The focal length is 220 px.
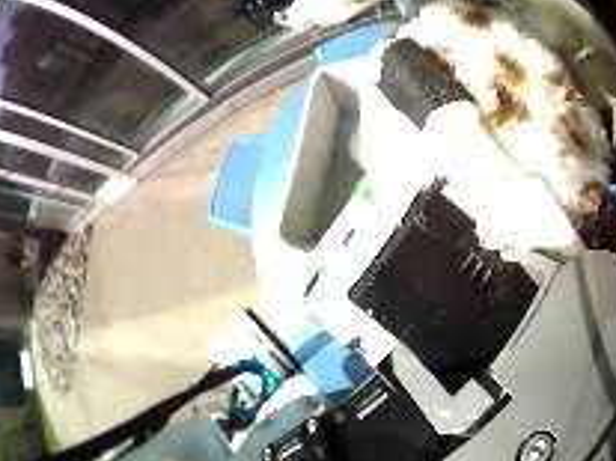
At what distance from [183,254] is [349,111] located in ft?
5.590

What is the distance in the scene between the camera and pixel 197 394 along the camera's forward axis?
25.0 cm

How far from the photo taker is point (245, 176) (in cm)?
100.2

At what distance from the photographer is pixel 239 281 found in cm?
141.6

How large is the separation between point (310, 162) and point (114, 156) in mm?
2696

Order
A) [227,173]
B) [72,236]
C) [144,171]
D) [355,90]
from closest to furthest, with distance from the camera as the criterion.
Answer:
[355,90], [227,173], [144,171], [72,236]

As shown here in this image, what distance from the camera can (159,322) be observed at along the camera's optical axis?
1635mm

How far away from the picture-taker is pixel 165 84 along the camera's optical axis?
4.662ft

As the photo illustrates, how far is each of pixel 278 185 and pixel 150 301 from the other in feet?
6.551

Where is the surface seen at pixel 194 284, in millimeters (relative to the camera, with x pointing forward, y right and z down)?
(1559, -858, 413)

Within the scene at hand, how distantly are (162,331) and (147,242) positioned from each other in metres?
0.936

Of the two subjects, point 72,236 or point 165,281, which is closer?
point 165,281

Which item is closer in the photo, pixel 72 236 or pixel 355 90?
pixel 355 90

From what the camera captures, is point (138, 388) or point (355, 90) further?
point (138, 388)

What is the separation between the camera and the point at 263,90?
5.341 feet

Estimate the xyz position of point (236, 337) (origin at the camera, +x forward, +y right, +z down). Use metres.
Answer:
(0.555, -0.186, 0.294)

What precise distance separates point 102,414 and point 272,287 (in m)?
4.141

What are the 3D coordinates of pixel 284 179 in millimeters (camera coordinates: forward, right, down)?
(548, -55, -124)

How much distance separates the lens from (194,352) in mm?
1429

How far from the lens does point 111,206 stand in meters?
2.498

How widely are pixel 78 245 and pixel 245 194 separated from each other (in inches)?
164.91

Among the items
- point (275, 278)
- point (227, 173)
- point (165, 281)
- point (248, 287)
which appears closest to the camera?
point (275, 278)

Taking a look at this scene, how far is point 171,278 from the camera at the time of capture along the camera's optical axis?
1.679m
